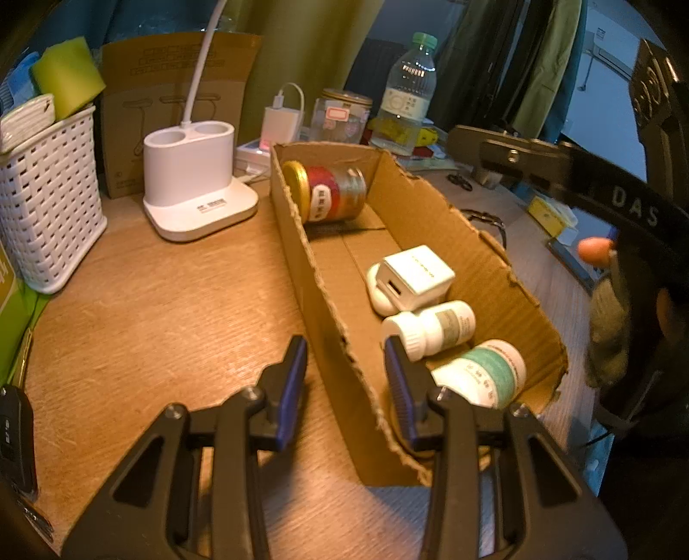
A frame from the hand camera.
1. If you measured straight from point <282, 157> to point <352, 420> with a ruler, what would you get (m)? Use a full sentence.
The distance of point <282, 157> from point <352, 420> is about 0.219 metres.
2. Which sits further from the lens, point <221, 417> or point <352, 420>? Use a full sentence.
Out of point <352, 420> and point <221, 417>, the one further from the camera is point <352, 420>.
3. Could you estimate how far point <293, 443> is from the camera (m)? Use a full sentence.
Point <293, 443> lies at roughly 0.113 metres from the camera.
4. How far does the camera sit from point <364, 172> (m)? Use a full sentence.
Looking through the camera, point <364, 172> is about 0.268 metres away.
